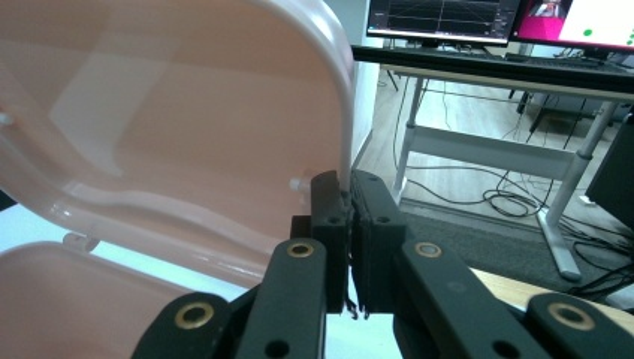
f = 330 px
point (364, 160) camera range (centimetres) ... 205.8
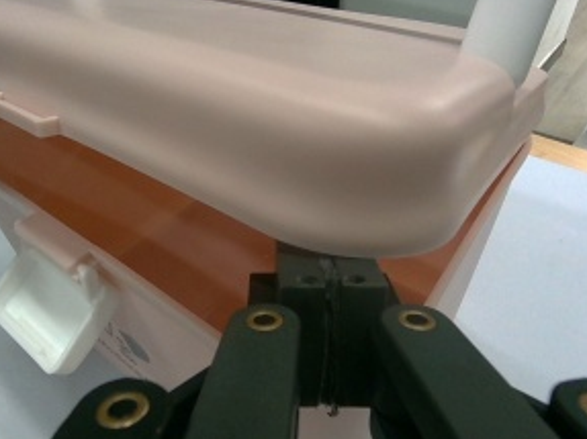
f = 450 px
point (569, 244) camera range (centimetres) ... 31.1
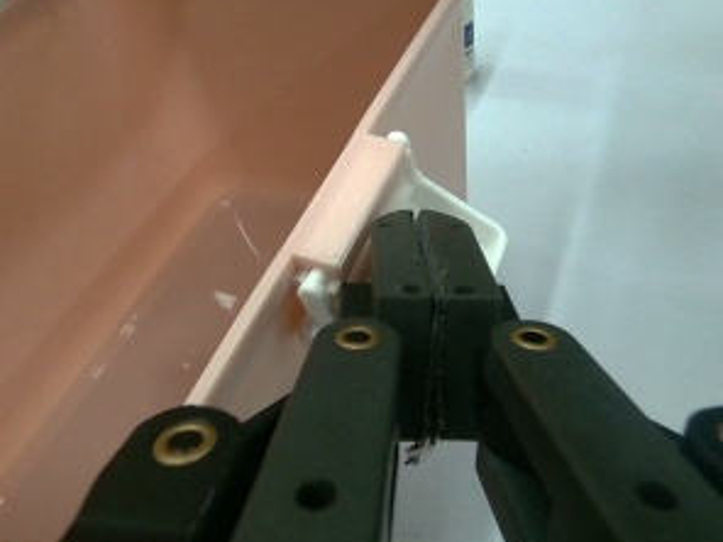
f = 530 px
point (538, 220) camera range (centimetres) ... 25.0
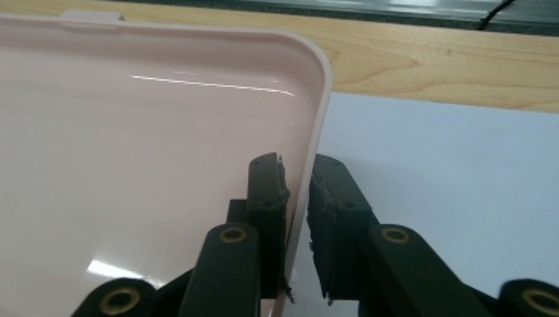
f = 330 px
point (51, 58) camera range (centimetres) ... 20.0
